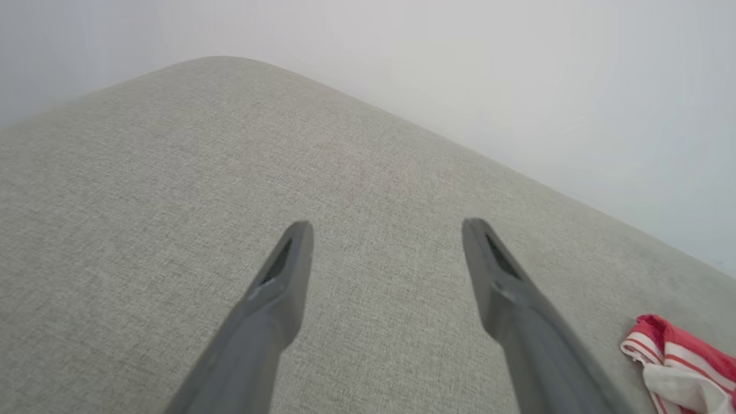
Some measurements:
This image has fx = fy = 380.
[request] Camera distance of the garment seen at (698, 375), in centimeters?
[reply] The camera is 22.8 cm from the garment seen at (698, 375).
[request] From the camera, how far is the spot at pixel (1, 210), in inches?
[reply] Depth: 8.4 in.
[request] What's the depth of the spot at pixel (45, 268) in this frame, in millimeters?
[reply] Roughly 196 mm from the viewpoint.
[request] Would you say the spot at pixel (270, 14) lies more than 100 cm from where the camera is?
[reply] no
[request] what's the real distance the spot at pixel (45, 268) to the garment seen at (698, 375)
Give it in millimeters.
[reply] ~377 mm
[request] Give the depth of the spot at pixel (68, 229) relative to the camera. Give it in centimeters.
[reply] Roughly 21.5 cm from the viewpoint.
